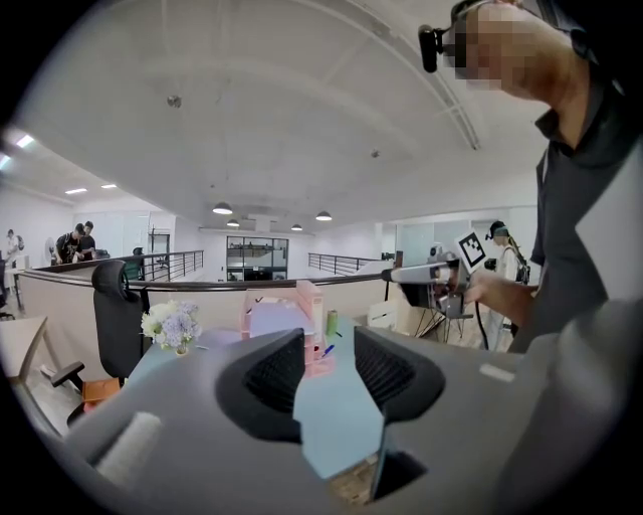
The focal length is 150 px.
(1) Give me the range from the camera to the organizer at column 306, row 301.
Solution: It's 0.59 m away.
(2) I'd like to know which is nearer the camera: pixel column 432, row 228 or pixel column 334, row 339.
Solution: That's pixel column 334, row 339.
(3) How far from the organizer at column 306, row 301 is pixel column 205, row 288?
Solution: The distance is about 0.59 m.
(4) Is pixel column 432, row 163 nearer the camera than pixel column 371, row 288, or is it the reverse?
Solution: Should be pixel column 371, row 288.
